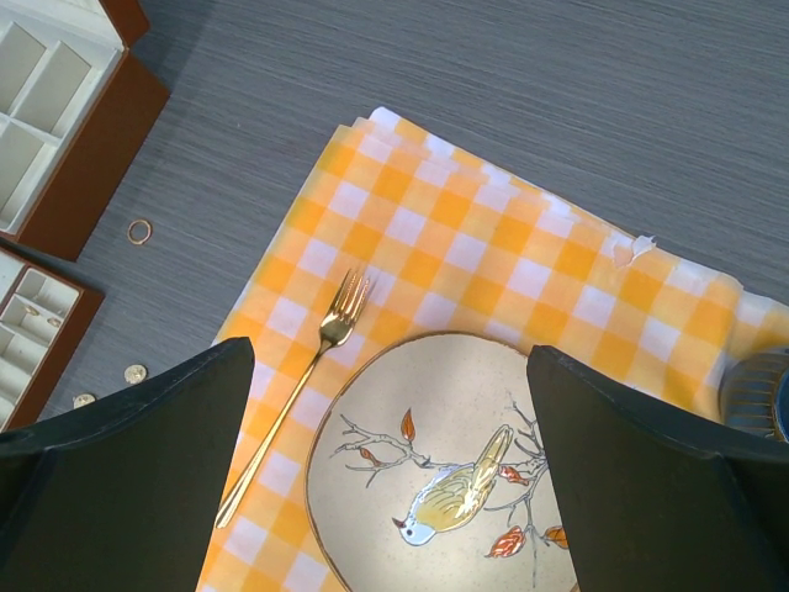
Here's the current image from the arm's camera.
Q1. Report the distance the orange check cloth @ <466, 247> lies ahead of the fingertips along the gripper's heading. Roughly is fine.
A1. 18 centimeters.

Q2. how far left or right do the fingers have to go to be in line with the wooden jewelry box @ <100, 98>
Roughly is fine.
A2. Left 23 centimeters.

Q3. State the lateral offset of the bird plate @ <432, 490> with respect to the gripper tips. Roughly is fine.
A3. Right 3 centimeters.

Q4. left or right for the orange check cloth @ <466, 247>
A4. Right.

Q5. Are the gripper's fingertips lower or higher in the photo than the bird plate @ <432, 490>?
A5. Higher.

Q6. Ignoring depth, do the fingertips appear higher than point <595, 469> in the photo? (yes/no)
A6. Yes.

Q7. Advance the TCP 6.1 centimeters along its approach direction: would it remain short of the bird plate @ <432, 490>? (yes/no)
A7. No.

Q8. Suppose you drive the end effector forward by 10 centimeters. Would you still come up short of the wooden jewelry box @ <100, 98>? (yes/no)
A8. Yes.

